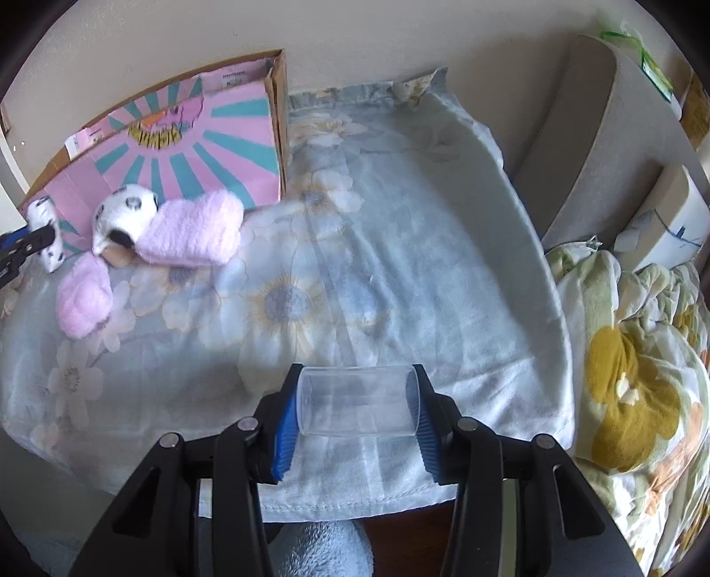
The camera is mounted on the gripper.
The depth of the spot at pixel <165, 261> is 6.4 inches.
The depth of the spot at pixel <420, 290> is 6.7 inches.
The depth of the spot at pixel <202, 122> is 5.2 inches.
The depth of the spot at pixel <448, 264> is 7.0 inches.
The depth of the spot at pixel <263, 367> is 5.7 inches.
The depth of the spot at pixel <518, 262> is 6.5 inches.
